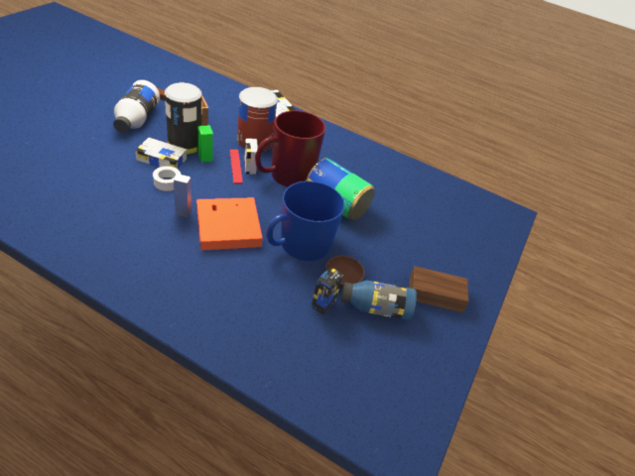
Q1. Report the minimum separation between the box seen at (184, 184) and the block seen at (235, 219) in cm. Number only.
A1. 1.0

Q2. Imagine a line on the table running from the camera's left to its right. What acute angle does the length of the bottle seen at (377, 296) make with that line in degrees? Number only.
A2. 6

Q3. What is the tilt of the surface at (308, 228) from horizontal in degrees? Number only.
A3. 87

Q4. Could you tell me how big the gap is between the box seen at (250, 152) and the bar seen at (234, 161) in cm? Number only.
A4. 0.8

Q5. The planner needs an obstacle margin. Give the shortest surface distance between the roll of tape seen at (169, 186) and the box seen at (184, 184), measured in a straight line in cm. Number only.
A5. 5.3

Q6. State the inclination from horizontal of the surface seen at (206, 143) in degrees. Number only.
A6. 90

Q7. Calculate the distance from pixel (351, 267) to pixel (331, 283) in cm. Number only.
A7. 12.2

